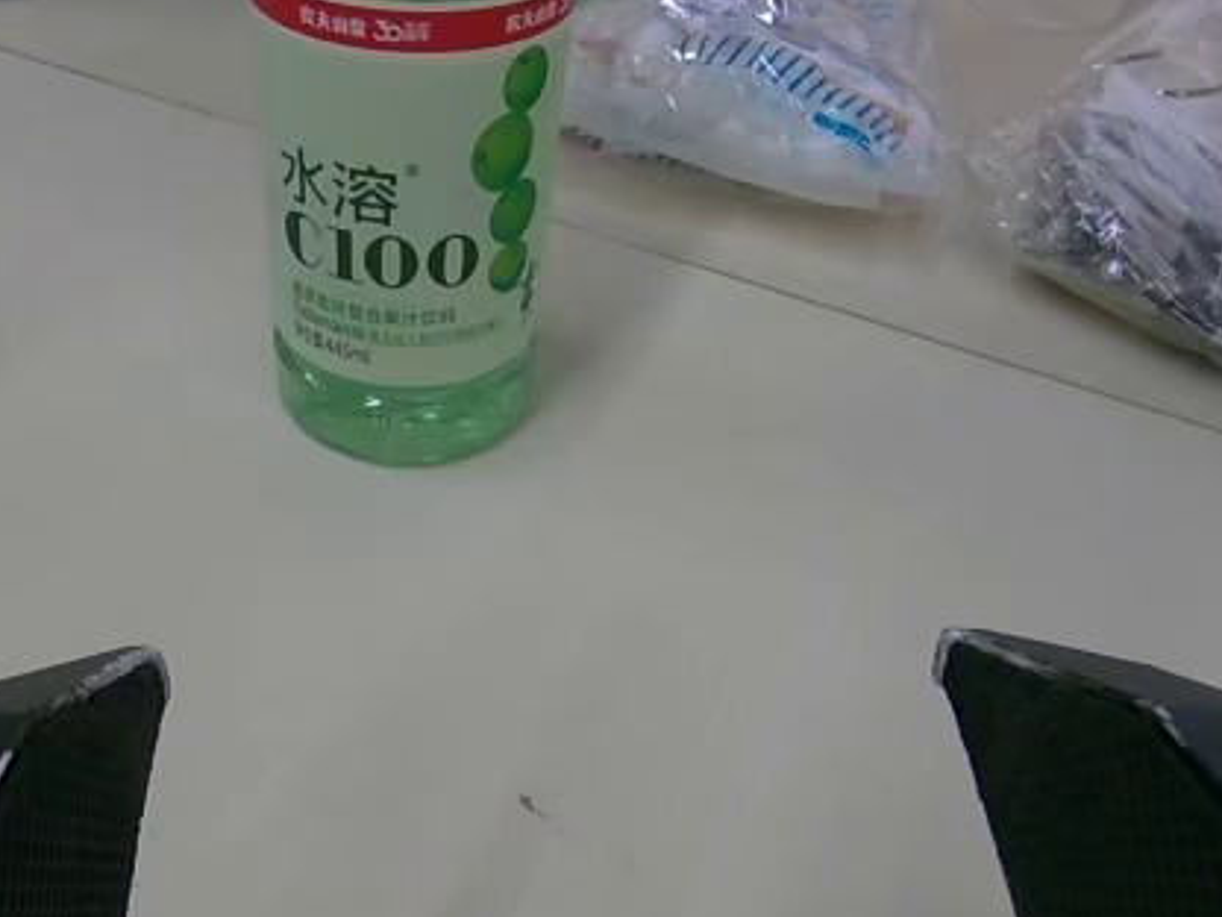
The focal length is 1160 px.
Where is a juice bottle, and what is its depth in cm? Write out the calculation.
Pixel: (403, 183)
Opposite edges: (268, 183), (547, 183)
Size in the image = 547 - 268 = 279 px
Physical size: about 5.6 cm
Depth = focal length * physical size / size in the image = 1160 * 5.6 / 279 = 23.3 cm
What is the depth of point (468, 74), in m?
0.203
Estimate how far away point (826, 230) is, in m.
0.338
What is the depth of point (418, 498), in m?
0.257
